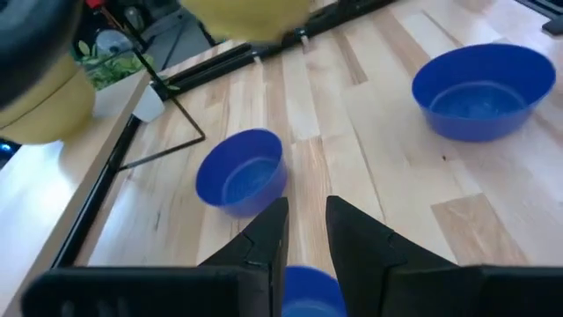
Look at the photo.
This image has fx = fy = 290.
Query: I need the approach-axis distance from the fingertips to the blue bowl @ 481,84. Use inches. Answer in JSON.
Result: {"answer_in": 9.4}
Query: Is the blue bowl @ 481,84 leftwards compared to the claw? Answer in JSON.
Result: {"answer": false}
